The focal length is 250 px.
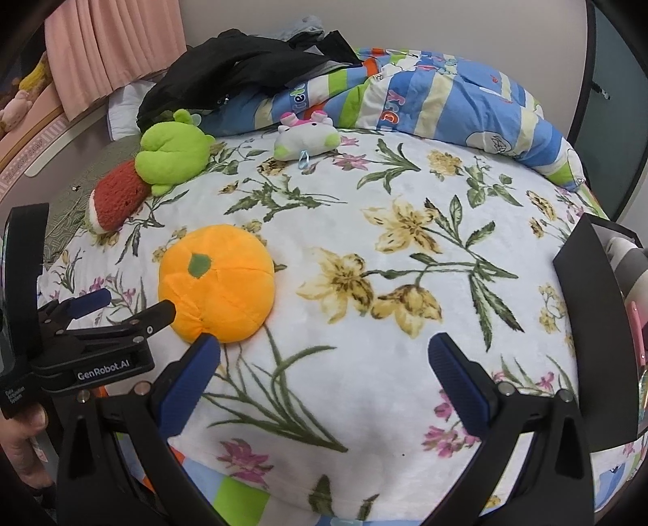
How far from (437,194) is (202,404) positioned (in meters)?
0.466

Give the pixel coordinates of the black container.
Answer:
(591, 320)

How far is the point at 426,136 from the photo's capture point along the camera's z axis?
0.521m

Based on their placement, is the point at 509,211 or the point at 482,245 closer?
the point at 482,245

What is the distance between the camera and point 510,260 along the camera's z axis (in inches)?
11.63

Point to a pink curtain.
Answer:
(114, 45)

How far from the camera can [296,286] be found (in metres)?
0.299

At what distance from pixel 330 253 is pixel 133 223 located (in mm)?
445

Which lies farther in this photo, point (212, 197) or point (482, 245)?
point (212, 197)

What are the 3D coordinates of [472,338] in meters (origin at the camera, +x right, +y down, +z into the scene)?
(0.165, 0.085, 0.236)

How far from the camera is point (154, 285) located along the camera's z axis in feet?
1.028

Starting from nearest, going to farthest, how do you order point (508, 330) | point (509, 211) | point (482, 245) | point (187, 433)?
point (187, 433), point (508, 330), point (482, 245), point (509, 211)

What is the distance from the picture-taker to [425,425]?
18.7 centimetres

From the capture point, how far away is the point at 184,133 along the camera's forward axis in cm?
45.2

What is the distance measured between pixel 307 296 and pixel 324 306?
2.4 cm

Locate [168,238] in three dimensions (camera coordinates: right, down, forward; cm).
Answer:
(-27.7, -4.3, 37.4)

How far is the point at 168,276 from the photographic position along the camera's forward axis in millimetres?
232

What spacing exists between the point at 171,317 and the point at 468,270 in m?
0.336

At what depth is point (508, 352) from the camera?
21.8 centimetres
